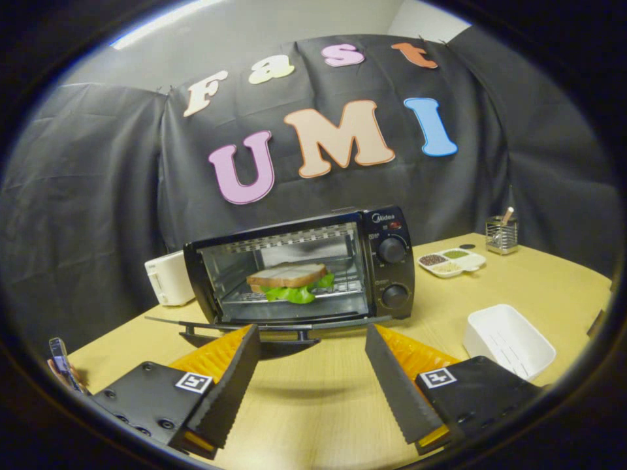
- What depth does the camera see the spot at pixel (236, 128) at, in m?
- roughly 0.761 m
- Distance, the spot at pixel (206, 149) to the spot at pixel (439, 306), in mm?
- roughly 1037 mm
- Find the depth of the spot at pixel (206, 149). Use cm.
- roughly 80.2 cm
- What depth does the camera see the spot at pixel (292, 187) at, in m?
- roughly 0.763 m
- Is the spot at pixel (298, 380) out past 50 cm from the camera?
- no
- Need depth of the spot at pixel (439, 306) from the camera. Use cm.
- roughly 30.6 cm
